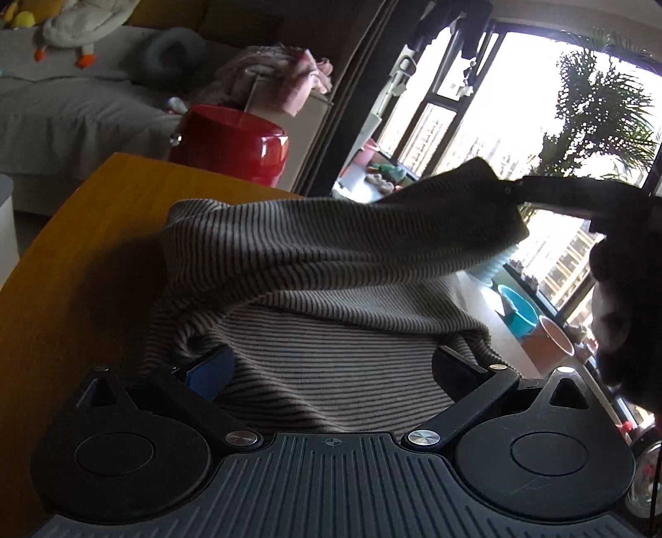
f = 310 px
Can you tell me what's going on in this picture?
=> A gripper is over a wooden table where a striped knit fabric is being lifted on one side, with a living area and bright windows behind it.
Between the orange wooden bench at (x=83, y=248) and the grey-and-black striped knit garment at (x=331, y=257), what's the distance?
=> 18.5 cm
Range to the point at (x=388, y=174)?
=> 324.9 cm
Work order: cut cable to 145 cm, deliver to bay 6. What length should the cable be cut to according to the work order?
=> The cable should be cut to 145 cm.
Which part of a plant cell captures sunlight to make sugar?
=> The chloroplast
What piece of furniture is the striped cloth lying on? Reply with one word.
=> Table
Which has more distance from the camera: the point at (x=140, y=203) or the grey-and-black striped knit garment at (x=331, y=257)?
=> the point at (x=140, y=203)
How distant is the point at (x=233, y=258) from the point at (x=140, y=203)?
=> 16.9 cm
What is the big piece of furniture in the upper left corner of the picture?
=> A grey sofa
